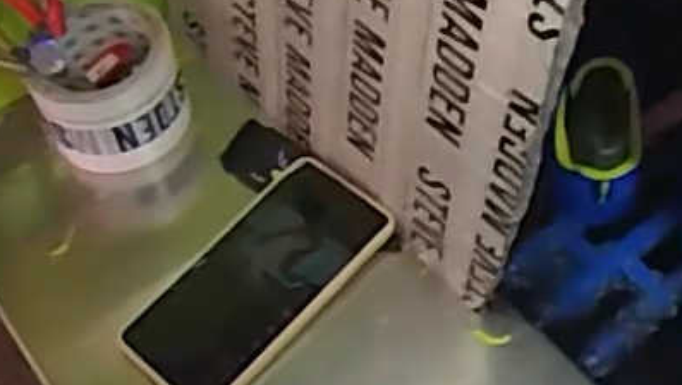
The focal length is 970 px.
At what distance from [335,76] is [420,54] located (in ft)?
0.34

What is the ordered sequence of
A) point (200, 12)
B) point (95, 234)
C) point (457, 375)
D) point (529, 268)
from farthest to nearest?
1. point (95, 234)
2. point (200, 12)
3. point (529, 268)
4. point (457, 375)

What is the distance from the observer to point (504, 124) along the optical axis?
46.2 cm

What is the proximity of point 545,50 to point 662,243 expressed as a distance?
268 mm

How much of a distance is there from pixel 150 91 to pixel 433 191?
0.646 ft

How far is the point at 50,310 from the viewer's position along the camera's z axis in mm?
904

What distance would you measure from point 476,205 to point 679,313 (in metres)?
0.17

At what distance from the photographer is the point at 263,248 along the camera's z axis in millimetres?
582

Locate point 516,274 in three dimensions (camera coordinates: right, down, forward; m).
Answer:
(0.111, 0.052, 0.618)

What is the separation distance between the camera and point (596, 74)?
0.61 m

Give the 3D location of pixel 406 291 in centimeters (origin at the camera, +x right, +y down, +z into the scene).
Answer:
(4.0, 6.1, 59.5)

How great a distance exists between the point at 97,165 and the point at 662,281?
375 mm

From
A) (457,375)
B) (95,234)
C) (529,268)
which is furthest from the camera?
(95,234)

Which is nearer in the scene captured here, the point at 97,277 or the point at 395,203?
the point at 395,203

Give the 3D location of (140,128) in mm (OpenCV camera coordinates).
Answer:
(-132, -42, 631)

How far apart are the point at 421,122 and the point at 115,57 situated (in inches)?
10.26

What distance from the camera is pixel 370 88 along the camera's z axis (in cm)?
55.1

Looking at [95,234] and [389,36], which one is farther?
[95,234]

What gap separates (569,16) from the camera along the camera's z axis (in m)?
0.40

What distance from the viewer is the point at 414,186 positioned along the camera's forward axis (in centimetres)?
55.8

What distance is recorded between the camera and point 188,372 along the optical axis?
54.1cm

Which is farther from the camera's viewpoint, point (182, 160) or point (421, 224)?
point (182, 160)

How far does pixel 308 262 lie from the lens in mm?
574
